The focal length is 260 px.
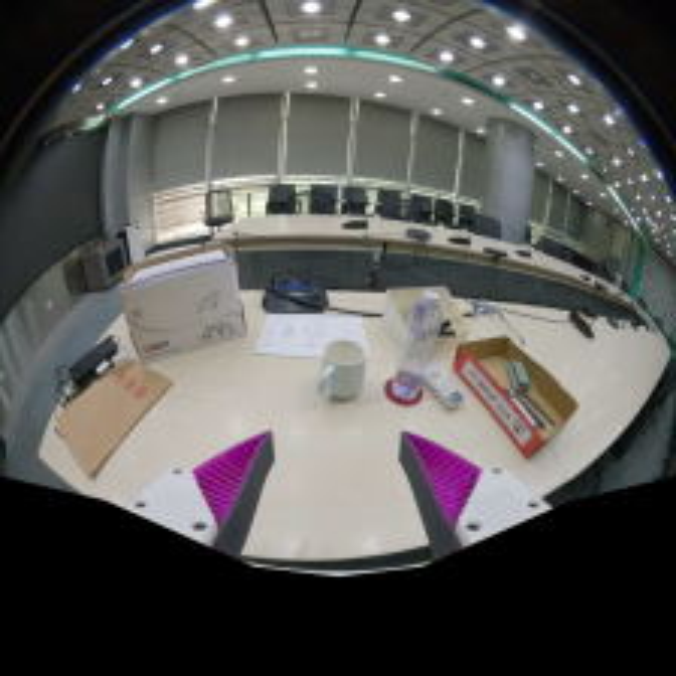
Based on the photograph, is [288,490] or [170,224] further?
[170,224]

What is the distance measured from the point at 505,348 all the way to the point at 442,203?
5775mm

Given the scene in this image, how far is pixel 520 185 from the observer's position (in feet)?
10.24

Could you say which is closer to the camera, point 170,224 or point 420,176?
point 170,224

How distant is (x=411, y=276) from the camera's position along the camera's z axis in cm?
233.9

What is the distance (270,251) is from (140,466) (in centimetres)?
188.7

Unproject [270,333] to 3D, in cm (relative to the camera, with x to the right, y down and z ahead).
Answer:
(-19.4, -0.9, 71.8)

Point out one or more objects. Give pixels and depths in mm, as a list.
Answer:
- white box (182,303): 547 mm

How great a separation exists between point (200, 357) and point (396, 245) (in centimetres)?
166.3

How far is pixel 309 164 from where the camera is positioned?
435.9 cm

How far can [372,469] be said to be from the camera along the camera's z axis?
413mm

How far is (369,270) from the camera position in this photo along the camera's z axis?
239.8 cm

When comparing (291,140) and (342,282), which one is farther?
(291,140)

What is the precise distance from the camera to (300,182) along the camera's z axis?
452.6cm

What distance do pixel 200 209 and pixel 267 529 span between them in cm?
543.2

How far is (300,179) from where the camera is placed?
4.50m

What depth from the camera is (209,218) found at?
12.472ft

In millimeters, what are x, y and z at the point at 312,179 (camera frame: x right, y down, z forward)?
(-543, -3120, 4560)
